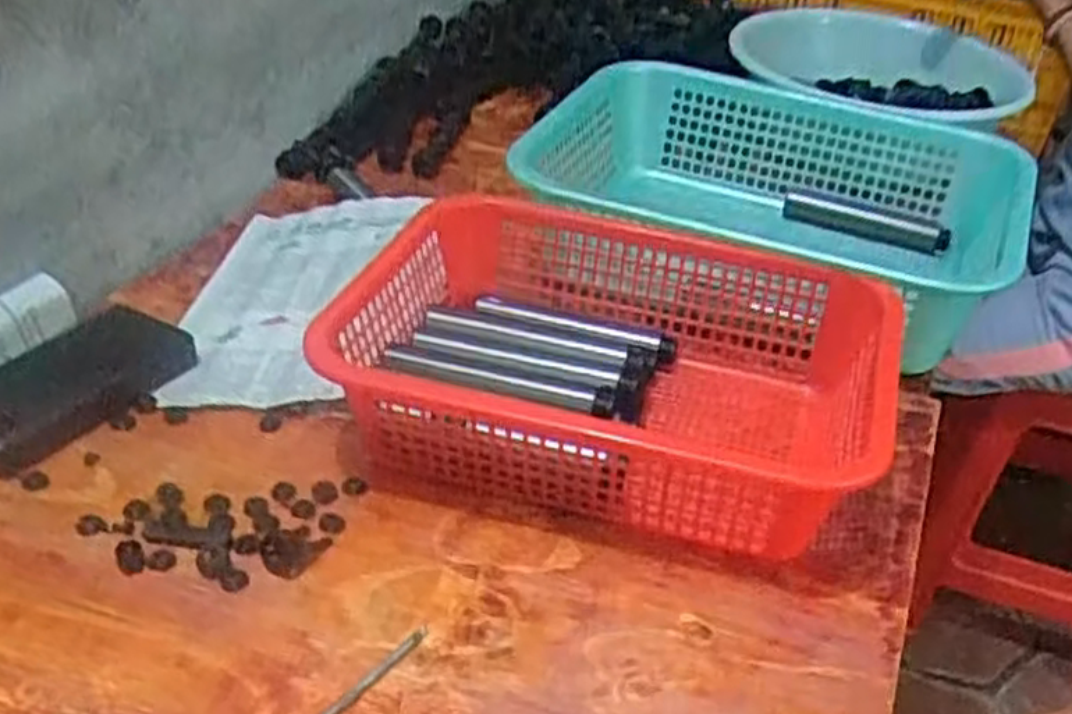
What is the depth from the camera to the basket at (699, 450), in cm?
64.6
